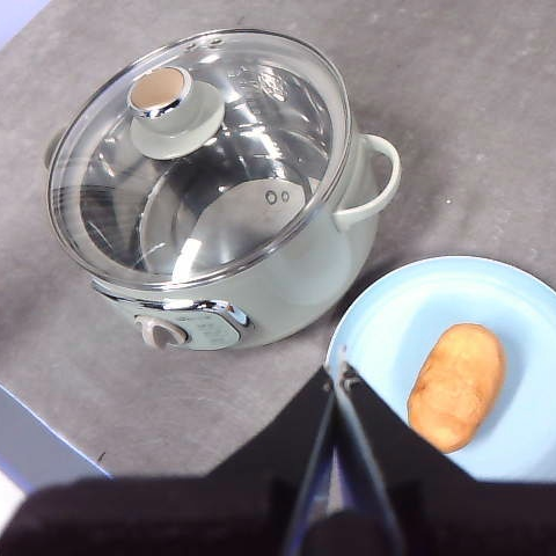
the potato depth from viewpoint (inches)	13.8
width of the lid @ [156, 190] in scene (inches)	9.1
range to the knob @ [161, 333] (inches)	14.8
